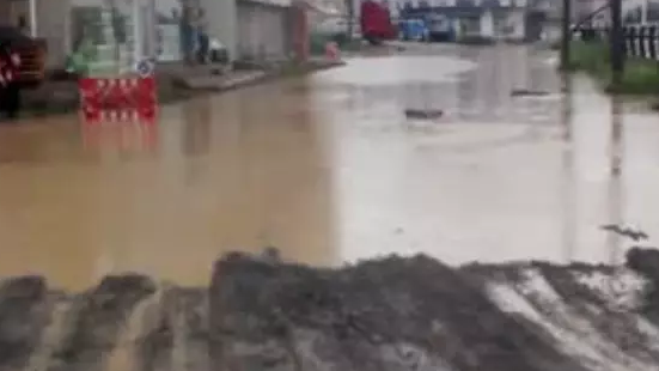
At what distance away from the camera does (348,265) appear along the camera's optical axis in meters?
10.5

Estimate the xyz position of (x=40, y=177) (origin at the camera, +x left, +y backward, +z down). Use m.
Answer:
(3.21, -17.30, -0.09)

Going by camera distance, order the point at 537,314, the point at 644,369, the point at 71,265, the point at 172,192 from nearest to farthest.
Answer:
the point at 644,369 < the point at 537,314 < the point at 71,265 < the point at 172,192

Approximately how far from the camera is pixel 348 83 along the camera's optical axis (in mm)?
44713

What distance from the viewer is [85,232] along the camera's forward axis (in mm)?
12584

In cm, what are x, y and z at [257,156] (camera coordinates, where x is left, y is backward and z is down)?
(90, -1948, -37)

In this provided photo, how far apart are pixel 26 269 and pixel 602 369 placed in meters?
4.83

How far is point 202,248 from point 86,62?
21.5 meters

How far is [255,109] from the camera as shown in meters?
30.7

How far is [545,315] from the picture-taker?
8.58m

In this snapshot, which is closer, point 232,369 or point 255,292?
point 232,369

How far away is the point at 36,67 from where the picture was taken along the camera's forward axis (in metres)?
29.5

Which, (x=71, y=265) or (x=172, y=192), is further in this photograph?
(x=172, y=192)

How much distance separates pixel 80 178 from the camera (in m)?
17.0

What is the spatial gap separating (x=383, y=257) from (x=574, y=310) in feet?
7.29

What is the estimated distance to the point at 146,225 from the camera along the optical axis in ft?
42.3

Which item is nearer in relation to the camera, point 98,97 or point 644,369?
point 644,369

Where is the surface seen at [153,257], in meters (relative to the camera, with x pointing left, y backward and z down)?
(1.25, -11.07, 0.51)

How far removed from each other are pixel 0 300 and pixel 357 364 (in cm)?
288

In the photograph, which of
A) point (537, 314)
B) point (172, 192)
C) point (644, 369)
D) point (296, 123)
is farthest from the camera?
point (296, 123)

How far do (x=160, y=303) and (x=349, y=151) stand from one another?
34.5ft

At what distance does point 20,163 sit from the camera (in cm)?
1921

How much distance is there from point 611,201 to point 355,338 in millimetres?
6440
